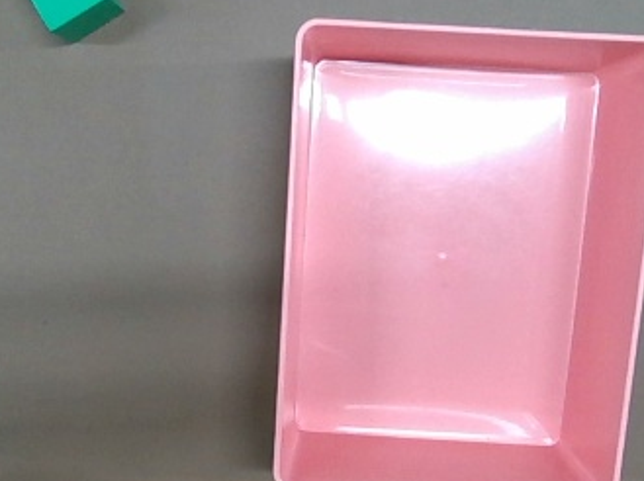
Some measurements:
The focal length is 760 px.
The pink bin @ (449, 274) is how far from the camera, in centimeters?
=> 61.1 cm
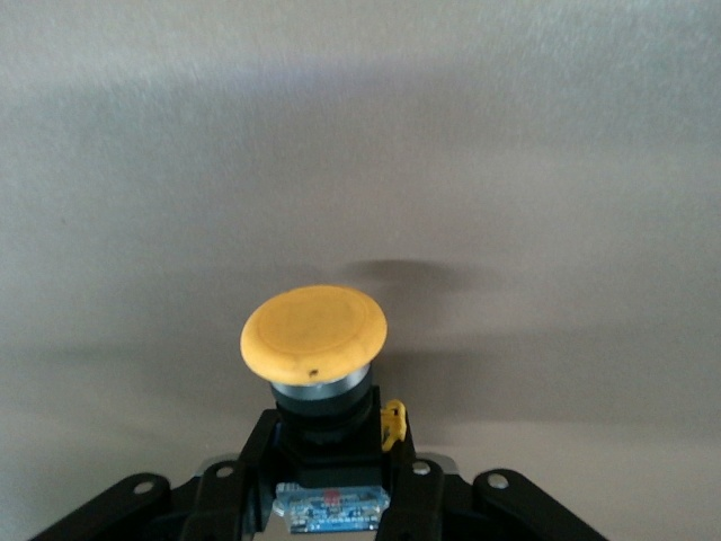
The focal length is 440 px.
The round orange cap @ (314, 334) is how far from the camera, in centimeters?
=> 11.6 cm
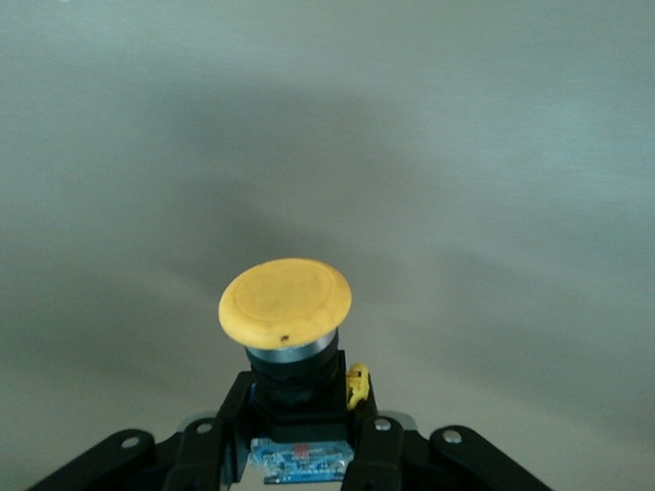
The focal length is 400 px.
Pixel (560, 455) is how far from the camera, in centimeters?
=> 26.9 cm
